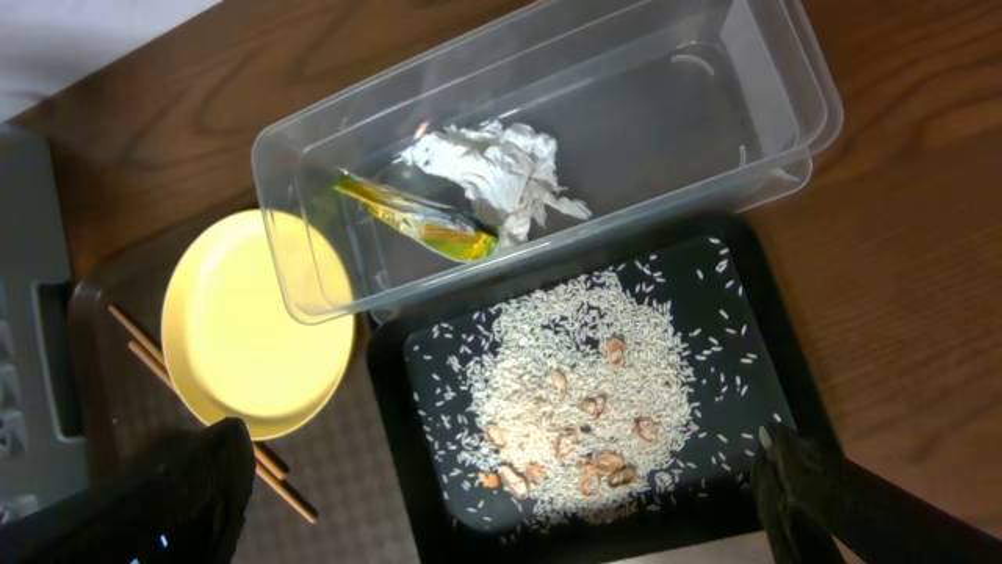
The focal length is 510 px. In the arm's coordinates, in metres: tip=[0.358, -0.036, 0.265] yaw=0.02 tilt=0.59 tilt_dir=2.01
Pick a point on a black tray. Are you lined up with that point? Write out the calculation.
Black tray: at (708, 509)
Going straight down, the gripper lands at: (599, 369)
Offset right in the image: about 0.069 m
Offset up in the image: about -0.089 m
Image right, in the arm's axes = (cos(yaw), sin(yaw)) = (cos(0.02), sin(0.02)) = (1.000, 0.020)
Image up, in the arm's axes = (-sin(yaw), cos(yaw)) = (-0.020, 1.000)
Move = offset right * image right + offset up * image up = 0.069 * (1.000, 0.020) + (-0.089) * (-0.020, 1.000) = (0.071, -0.088) m
Goal = tip + move = (0.358, -0.036) + (0.071, -0.088) = (0.429, -0.124) m
Distance to move = sqrt(0.071^2 + (-0.088)^2) = 0.113 m
Lined up (within 0.02 m)? 0.113 >= 0.02, so no
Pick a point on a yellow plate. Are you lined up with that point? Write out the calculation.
Yellow plate: at (255, 362)
Going straight down, the gripper lands at: (599, 369)
Offset right in the image: about -0.285 m
Offset up in the image: about -0.002 m
Image right, in the arm's axes = (cos(yaw), sin(yaw)) = (cos(0.02), sin(0.02)) = (1.000, 0.020)
Image up, in the arm's axes = (-sin(yaw), cos(yaw)) = (-0.020, 1.000)
Move = offset right * image right + offset up * image up = -0.285 * (1.000, 0.020) + (-0.002) * (-0.020, 1.000) = (-0.285, -0.008) m
Goal = tip + move = (0.358, -0.036) + (-0.285, -0.008) = (0.073, -0.044) m
Distance to move = sqrt((-0.285)^2 + (-0.008)^2) = 0.285 m
Lined up (within 0.02 m)? 0.285 >= 0.02, so no
